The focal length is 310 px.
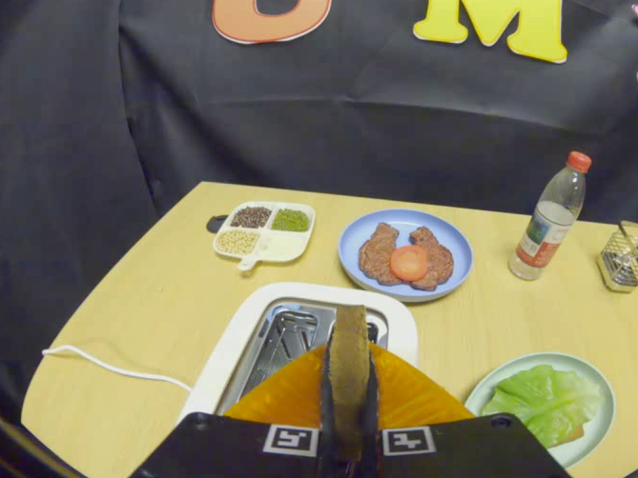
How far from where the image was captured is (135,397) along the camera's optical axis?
10.13 inches

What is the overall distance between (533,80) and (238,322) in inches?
29.15

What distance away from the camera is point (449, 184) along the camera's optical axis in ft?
2.205

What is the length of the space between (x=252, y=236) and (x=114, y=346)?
306 millimetres

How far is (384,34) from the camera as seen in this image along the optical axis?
1.601ft

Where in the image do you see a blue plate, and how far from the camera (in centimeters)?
(357, 264), 45.3 centimeters

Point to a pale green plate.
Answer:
(598,421)

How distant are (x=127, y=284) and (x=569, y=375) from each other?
62.0 centimetres

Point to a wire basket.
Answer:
(627, 256)

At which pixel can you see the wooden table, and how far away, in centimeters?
[165, 312], 37.3 centimeters

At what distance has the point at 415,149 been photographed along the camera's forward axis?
0.638 m

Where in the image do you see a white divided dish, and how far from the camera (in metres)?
(285, 247), 0.487 metres

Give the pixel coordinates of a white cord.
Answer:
(113,368)

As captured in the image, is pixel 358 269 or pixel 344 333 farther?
pixel 358 269

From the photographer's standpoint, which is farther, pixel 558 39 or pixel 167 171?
pixel 167 171

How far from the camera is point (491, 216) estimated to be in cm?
56.1

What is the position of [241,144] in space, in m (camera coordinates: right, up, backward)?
(-0.190, 0.254, -0.685)

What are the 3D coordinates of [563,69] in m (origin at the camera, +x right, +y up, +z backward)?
(0.537, 0.426, -0.411)

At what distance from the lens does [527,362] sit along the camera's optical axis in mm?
267

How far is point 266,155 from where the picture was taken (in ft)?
2.298

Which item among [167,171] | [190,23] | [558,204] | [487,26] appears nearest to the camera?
[558,204]

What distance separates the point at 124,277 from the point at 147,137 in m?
0.449

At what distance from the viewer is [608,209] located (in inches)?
22.87
